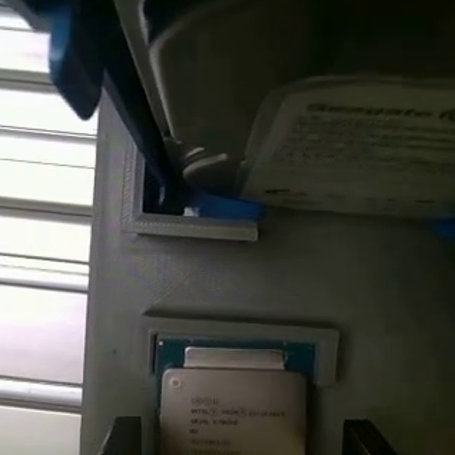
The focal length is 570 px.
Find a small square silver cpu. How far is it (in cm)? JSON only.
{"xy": [232, 424], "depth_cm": 16.1}
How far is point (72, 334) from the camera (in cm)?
18.0
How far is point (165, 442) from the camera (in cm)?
16.2
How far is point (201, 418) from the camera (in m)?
0.161
